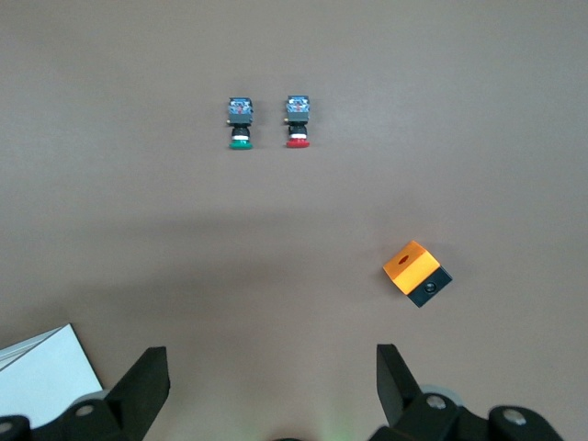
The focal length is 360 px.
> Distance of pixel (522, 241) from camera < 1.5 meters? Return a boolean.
True
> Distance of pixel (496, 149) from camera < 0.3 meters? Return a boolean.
False
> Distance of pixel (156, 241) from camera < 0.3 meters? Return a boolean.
False
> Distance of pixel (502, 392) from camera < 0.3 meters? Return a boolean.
False
